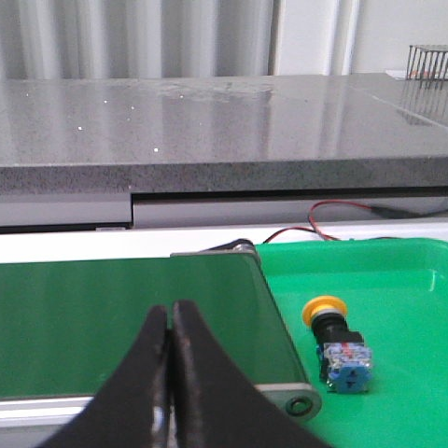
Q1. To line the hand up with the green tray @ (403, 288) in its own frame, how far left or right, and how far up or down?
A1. right 23.4 centimetres and down 16.6 centimetres

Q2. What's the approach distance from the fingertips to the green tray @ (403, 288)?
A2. 31.7 centimetres

